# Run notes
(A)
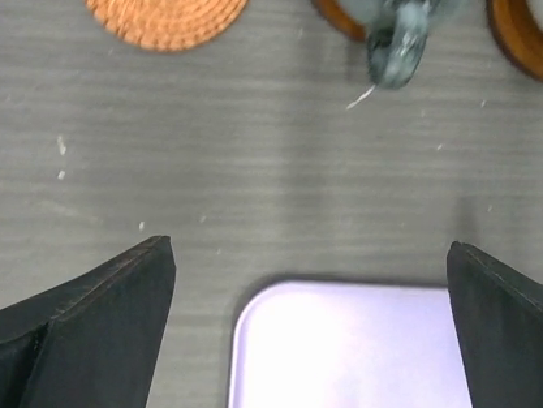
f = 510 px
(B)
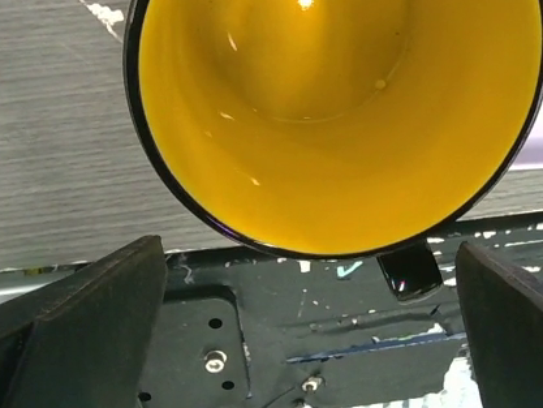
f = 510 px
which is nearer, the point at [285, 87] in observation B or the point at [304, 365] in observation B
the point at [285, 87] in observation B

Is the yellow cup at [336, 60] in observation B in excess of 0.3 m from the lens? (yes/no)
no

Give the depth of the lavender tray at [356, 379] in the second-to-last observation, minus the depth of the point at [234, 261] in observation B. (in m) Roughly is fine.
0.10 m

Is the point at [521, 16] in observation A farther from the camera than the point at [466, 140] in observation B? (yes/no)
yes

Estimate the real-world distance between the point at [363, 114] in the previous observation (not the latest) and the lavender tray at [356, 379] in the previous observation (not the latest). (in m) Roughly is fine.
about 0.17 m

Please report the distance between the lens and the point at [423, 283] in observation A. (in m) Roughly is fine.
about 0.33 m

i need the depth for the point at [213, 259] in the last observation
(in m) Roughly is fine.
about 0.23 m

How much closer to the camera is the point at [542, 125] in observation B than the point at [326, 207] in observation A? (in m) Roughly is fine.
0.12 m

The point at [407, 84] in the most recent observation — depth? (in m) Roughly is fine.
about 0.16 m

